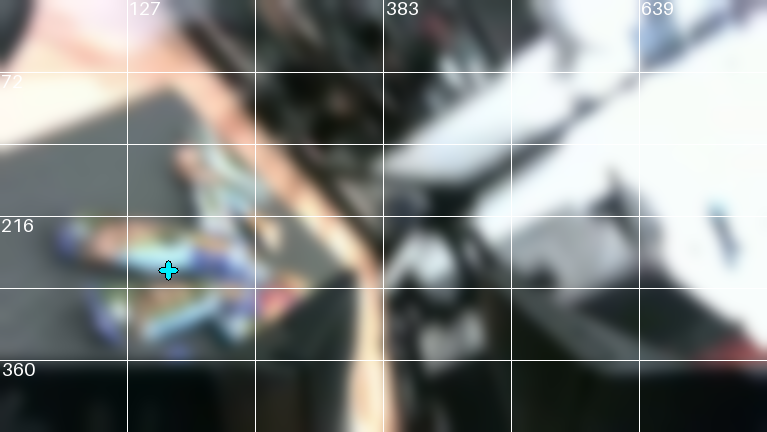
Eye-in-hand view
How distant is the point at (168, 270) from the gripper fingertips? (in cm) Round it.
24 cm

